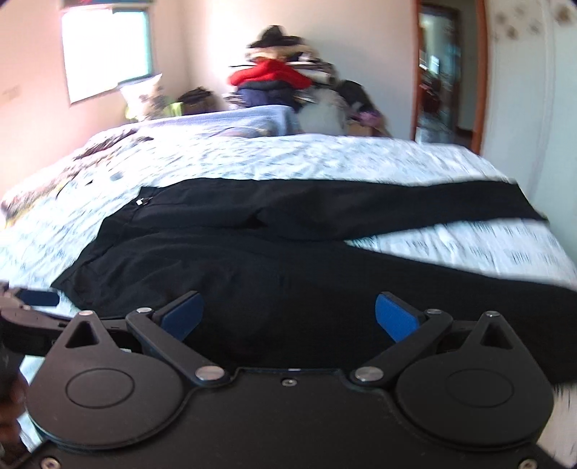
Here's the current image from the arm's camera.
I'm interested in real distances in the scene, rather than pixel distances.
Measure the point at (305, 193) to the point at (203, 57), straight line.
3.282 m
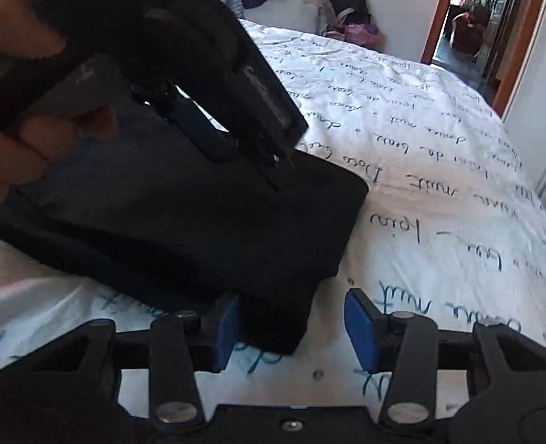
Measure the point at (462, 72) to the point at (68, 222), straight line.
4.230 m
